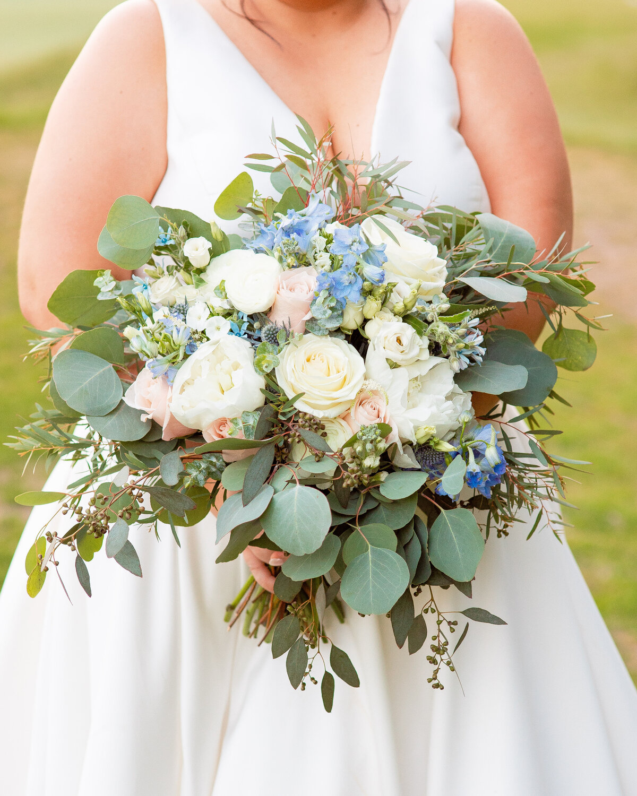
The range from the camera to the blush pink rose @ (155, 403) is 880 millimeters.
Of the round green leaf @ (456, 544) and point (81, 112), the one sitting further away is point (81, 112).
The straight-line distance between the bridal bouquet @ (307, 398) and the round green leaf @ (456, 544) is 164 millimeters.
Seen from the camera, the bridal bouquet lies at a depth of 856 millimeters.
Checking point (62, 239) against point (456, 444), the farther from the camera turns out to be point (62, 239).
